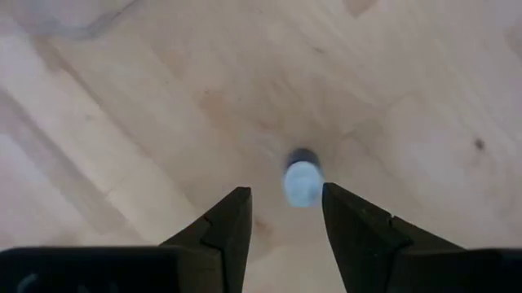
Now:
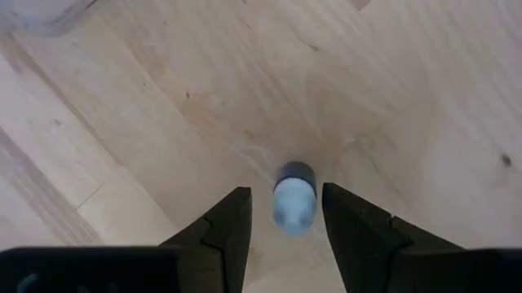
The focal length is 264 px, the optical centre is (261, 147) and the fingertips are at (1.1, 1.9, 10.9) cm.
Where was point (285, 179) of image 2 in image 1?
[295, 163]
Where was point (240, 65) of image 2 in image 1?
[253, 65]
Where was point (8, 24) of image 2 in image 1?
[45, 31]
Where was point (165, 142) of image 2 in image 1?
[186, 133]
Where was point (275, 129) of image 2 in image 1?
[284, 120]
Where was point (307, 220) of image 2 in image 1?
[315, 194]
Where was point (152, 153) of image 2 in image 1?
[175, 144]
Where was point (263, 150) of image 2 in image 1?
[275, 138]
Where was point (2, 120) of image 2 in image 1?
[37, 116]
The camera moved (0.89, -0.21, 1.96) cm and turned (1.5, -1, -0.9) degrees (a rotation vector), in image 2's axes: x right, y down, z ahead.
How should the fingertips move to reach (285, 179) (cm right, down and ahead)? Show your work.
Match in image 1: (295, 163)
Lens distortion: small
Corrected for the turn = (295, 163) rotated by (-1.5, 1, 0.9) degrees = (299, 171)
Parallax in x = 299 - 285 = 14 px
Pixels from centre = 299 - 261 = 38 px
Depth = (focal length * move right - pixels from centre * move ahead) / parallax = (264 * 0.89 - 38 * 1.96) / 14 = (234.96 - 74.48) / 14 = 160.48 / 14 = 11.5 cm
Right of the camera = (x - centre x) * depth / focal length = (285 - 261) * 11.5 / 264 = 1.0 cm
Down from the camera = (y - centre y) * depth / focal length = (179 - 147) * 11.5 / 264 = 1.4 cm
Offset = (right, down, depth) - fingertips = (1.0, 1.4, 11.5) - (1.1, 1.9, 10.9) = (-0.1, -0.5, 0.6) cm
If I closed now, would that point be between the fingertips? maybe
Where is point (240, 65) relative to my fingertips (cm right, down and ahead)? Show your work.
Match in image 1: (253, 65)
Lens distortion: small
Corrected for the turn = (253, 65) rotated by (-1.5, 1, 0.9) degrees = (259, 72)
Parallax in x = 259 - 240 = 19 px
Pixels from centre = 259 - 261 = -2 px
Depth = (focal length * move right - pixels from centre * move ahead) / parallax = (264 * 0.89 - (-2) * 1.96) / 19 = (234.96 - (-3.92)) / 19 = 238.88 / 19 = 12.6 cm
Right of the camera = (x - centre x) * depth / focal length = (240 - 261) * 12.6 / 264 = -1.0 cm
Down from the camera = (y - centre y) * depth / focal length = (65 - 147) * 12.6 / 264 = -3.9 cm
Offset = (right, down, depth) - fingertips = (-1.0, -3.9, 12.6) - (1.1, 1.9, 10.9) = (-2.1, -5.8, 1.7) cm
If I closed now, would that point be between the fingertips? no
